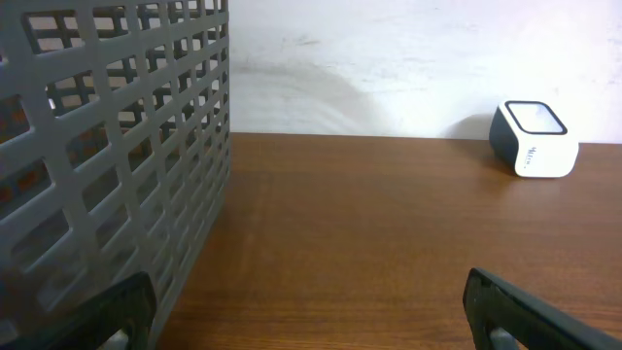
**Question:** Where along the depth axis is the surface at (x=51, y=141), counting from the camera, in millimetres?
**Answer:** ~118 mm

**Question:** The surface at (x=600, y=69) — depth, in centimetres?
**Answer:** ~54.7 cm

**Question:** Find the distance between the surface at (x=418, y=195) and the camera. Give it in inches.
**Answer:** ~17.5 in

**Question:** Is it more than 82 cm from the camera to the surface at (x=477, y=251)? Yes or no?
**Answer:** No

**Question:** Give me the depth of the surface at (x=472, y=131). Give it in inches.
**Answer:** ~24.4 in

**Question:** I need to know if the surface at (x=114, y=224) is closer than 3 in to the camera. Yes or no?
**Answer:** No

